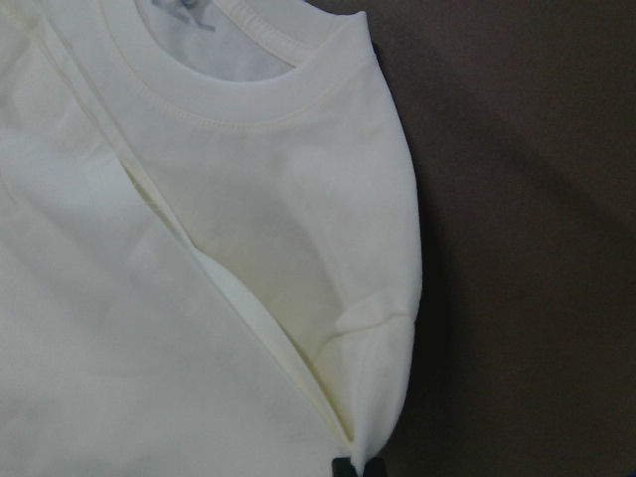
Q: Could you tell me how far apart the spot at x=209, y=21 and the spot at x=555, y=110 really are?
a. 17 centimeters b. 30 centimeters c. 9 centimeters
A: a.
Q: Need depth of the spot at x=209, y=21 from the camera.
a. 41 centimeters b. 13 centimeters c. 23 centimeters
A: c.
Q: Judging from the image, how far is the spot at x=222, y=181 from the spot at x=354, y=332?
a. 10 centimeters b. 18 centimeters
A: a.
Q: In this picture, how far from the camera is the spot at x=555, y=110?
a. 30 centimeters b. 19 centimeters
A: b.
Q: Quick check: how far is the spot at x=324, y=326 from the spot at x=273, y=375?
a. 3 centimeters b. 7 centimeters c. 15 centimeters
A: a.
Q: Give me the depth of the spot at x=354, y=332.
a. 27 centimeters b. 19 centimeters
A: b.
Q: Can you tell me which is farther away, the spot at x=126, y=104 or the spot at x=324, y=326?
a. the spot at x=126, y=104 b. the spot at x=324, y=326
A: a.
Q: Depth estimate for the spot at x=273, y=375, please.
a. 21 centimeters b. 42 centimeters
A: a.
